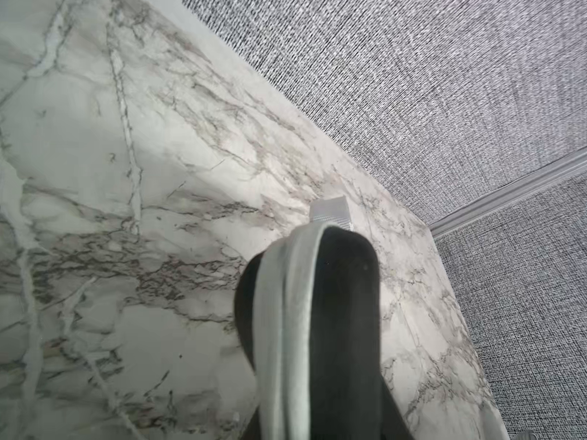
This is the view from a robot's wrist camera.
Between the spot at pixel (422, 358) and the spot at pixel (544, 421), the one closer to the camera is the spot at pixel (422, 358).
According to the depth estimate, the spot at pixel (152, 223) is 6.4 inches from the camera.
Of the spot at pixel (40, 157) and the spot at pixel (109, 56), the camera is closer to the spot at pixel (40, 157).
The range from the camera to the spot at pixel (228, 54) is 12.3 inches.
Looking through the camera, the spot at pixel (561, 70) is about 15.8 inches away.
